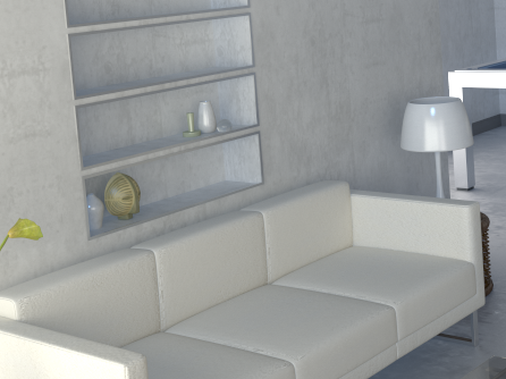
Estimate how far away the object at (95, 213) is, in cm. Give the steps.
Edges: (93, 193), (97, 232)
Physical span ≈ 14.5 cm
Apparent span = √((97 − 93)² + (232 − 193)²) = 39 px
Focal length ≈ 1010 px
Distance = focal length × physical span ÷ apparent span = 1010 × 14.5 ÷ 39 = 375.5 cm
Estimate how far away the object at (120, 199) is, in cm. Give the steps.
Edges: (121, 173), (121, 219)
Physical span ≈ 17.7 cm
Apparent span = 219 − 173 = 46 px
Distance = focal length × physical span ÷ apparent span = 1010 × 17.7 ÷ 46 = 388.6 cm
